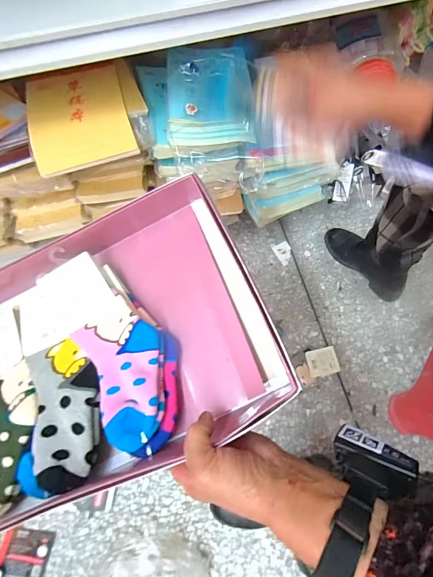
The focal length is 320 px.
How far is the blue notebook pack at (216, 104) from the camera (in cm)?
66.4
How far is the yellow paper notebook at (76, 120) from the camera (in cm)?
62.1
